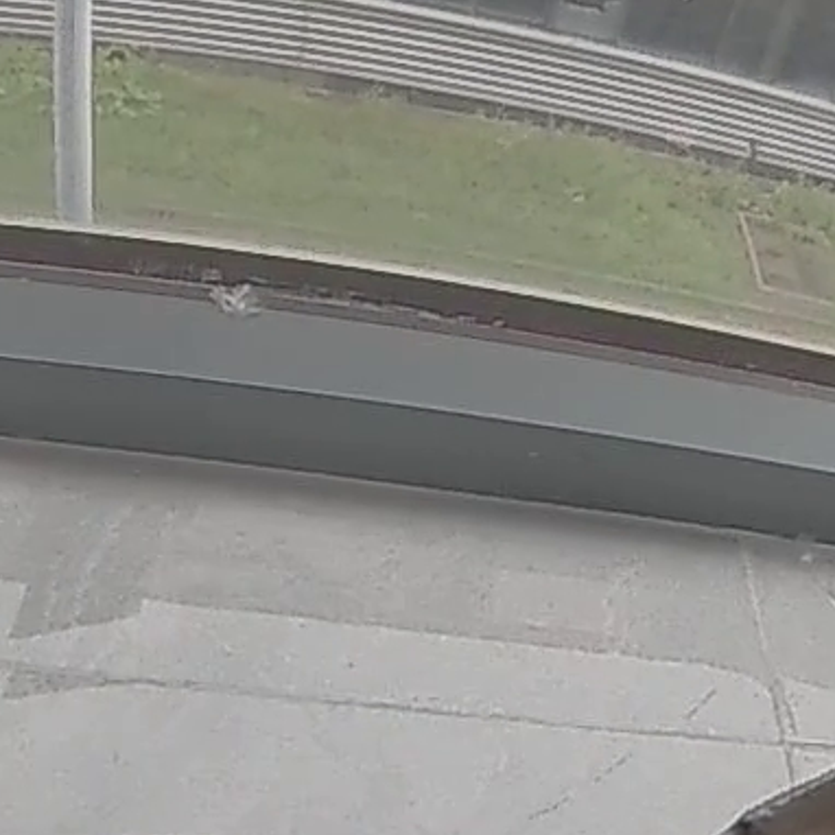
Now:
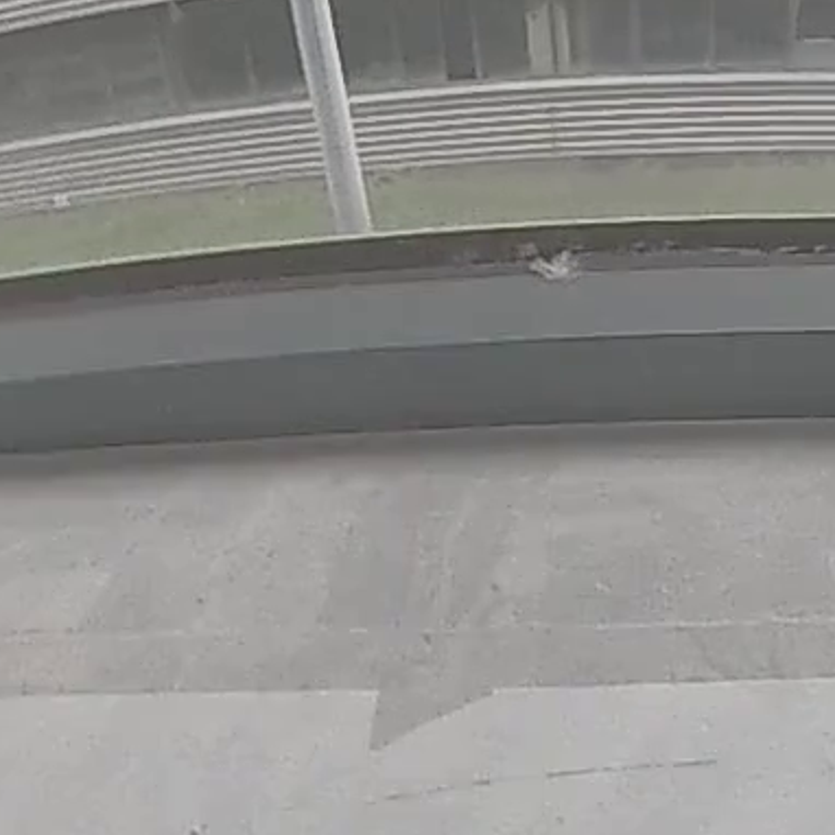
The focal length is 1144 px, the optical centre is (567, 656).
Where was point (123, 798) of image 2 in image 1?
out of view
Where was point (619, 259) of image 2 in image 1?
[300, 299]
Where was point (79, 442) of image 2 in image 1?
out of view
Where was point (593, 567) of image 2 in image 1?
[221, 623]
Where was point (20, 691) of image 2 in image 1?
out of view
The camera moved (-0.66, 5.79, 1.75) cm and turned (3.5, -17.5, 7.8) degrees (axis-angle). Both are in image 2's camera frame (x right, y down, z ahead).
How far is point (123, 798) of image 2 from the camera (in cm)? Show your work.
In image 1: out of view, so can't triangulate
Depth by eye ≈ 37.9 cm
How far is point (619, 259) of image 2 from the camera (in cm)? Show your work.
In image 1: (300, 299)
Lens distortion: too large to triangulate
Depth by eye ≈ 50.4 cm
